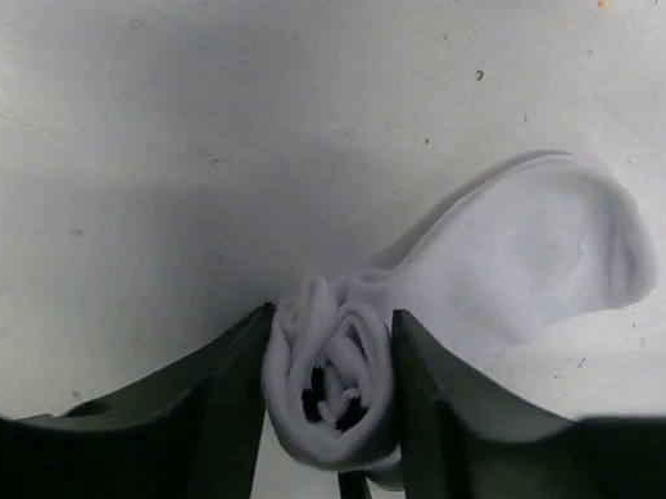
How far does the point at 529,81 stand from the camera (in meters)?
0.147

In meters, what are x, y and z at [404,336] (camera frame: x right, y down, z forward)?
(0.017, 0.021, 0.118)

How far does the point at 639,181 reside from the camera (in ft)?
0.625

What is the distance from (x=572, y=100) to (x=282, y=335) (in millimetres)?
116

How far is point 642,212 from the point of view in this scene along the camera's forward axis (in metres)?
0.201

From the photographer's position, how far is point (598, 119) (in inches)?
6.52

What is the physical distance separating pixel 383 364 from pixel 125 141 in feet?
0.265

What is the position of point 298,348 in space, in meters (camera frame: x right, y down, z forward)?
(-0.009, 0.026, 0.133)

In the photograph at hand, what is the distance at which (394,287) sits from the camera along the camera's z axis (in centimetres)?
15.7

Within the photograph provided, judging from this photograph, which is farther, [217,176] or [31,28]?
[217,176]

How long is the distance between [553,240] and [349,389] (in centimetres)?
9.8

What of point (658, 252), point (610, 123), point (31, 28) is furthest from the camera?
point (658, 252)

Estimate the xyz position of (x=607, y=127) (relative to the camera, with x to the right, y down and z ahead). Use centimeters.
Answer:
(9.4, -4.2, 16.9)

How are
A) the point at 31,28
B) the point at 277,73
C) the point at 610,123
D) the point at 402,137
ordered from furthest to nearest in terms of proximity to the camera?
the point at 610,123
the point at 402,137
the point at 277,73
the point at 31,28

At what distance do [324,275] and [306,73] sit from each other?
60 mm

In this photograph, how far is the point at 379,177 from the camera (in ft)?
0.469

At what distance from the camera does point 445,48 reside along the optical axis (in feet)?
0.429

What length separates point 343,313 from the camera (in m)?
0.143

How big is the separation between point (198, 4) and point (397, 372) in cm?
9.3

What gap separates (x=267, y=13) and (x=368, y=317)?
8.0 cm

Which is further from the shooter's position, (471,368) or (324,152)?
(324,152)

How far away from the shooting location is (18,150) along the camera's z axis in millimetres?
105

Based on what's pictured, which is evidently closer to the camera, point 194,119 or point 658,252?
point 194,119
